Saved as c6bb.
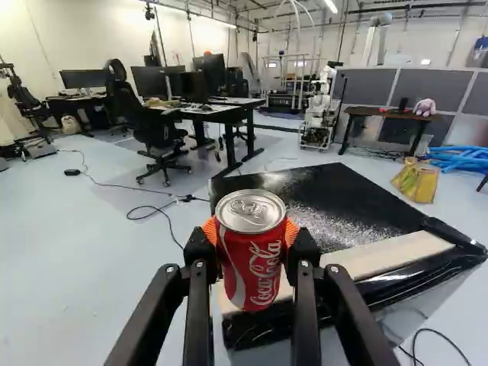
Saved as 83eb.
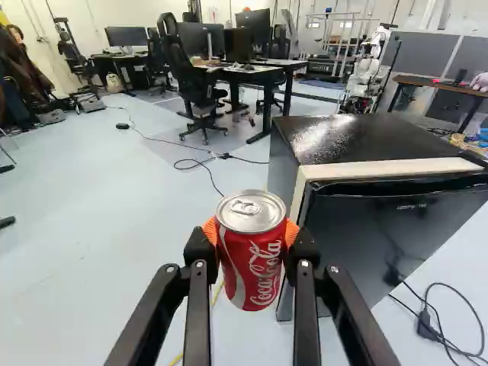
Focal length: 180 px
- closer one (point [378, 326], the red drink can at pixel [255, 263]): point [378, 326]
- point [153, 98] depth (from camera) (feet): 13.1
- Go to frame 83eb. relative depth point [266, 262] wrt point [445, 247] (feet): -3.4
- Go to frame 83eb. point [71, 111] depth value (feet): 11.1
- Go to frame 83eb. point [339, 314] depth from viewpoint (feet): 0.4
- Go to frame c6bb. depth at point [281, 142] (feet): 11.3
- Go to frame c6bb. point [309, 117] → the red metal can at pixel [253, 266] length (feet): 10.4
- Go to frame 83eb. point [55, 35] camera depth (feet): 11.7
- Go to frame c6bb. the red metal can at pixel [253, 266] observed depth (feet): 0.4
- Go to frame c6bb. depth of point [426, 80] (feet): 8.0
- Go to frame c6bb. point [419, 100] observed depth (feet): 8.5
